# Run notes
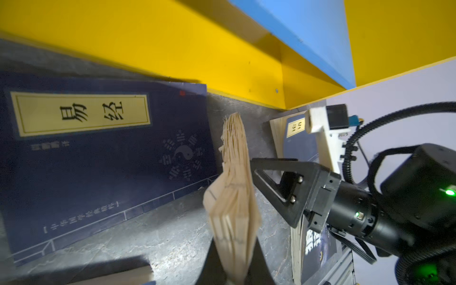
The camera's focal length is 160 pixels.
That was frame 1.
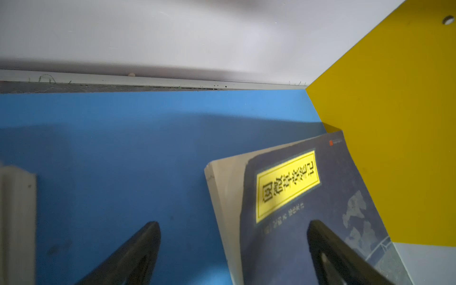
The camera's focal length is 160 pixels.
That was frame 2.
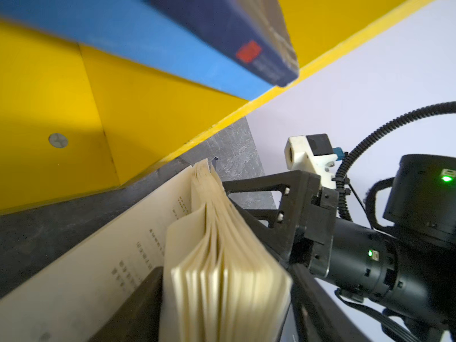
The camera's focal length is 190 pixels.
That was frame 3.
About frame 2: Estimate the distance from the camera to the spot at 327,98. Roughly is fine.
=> Somewhere near 21 cm.
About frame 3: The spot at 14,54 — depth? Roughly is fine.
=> Close to 12 cm.
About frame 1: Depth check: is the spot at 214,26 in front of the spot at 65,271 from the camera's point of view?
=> no
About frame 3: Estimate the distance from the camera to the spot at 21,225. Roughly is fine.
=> I'd say 11 cm.
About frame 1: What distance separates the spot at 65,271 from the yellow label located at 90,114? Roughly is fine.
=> About 13 cm, straight-line.
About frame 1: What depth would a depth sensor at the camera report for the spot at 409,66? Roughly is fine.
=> About 22 cm from the camera.
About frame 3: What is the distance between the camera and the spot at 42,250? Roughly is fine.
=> 11 cm, roughly.
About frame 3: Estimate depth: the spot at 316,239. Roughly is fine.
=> Its depth is about 14 cm.
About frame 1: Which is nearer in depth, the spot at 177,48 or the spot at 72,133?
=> The spot at 72,133, I think.
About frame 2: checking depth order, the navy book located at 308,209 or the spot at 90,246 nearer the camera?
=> The closer one is the spot at 90,246.
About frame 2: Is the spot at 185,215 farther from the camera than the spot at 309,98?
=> no
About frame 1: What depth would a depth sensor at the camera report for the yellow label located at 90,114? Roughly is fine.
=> It's 15 cm away.
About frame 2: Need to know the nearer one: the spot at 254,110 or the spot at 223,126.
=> The nearer one is the spot at 223,126.
